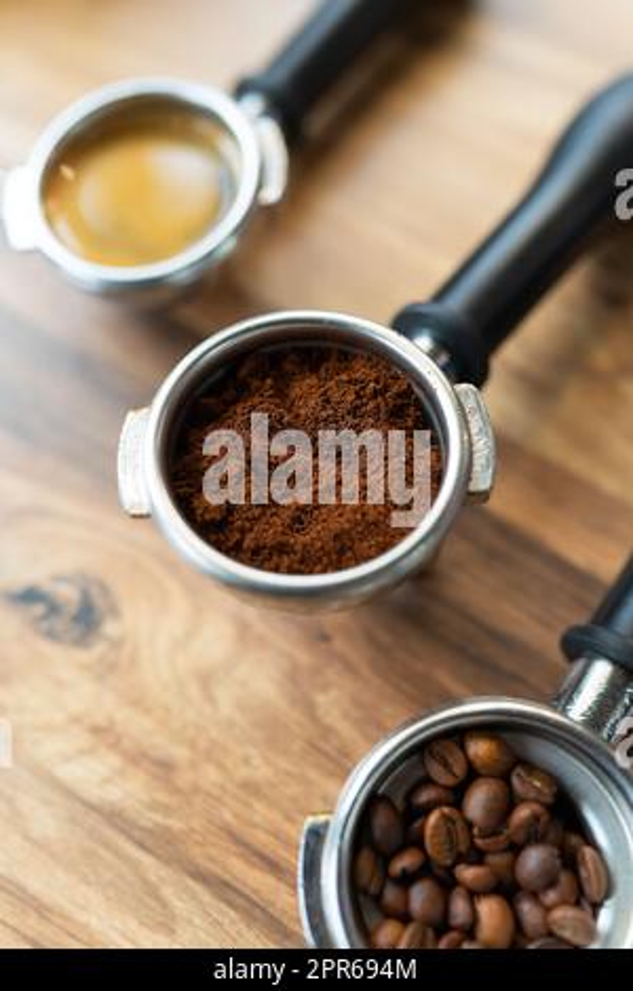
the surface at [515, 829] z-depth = 14.9 in.
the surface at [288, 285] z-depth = 18.9 in.
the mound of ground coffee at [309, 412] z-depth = 15.6 in.
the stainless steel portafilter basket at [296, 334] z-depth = 15.8 in.
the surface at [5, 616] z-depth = 17.3 in.
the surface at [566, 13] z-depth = 20.6 in.
